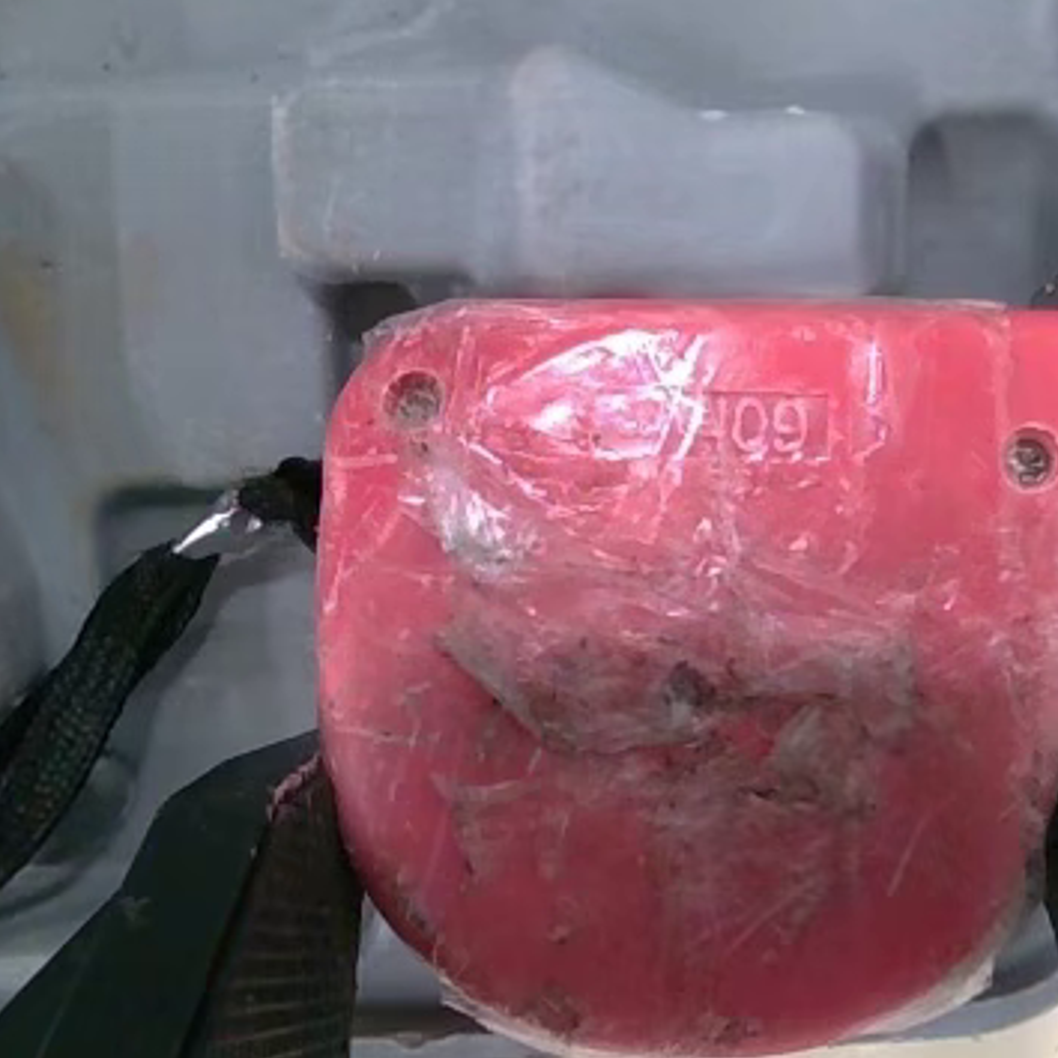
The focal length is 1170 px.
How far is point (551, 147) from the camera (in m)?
0.096
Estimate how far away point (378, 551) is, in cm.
8.6
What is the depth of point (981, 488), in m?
0.085
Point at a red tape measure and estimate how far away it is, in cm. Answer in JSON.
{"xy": [694, 661], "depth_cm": 8.4}
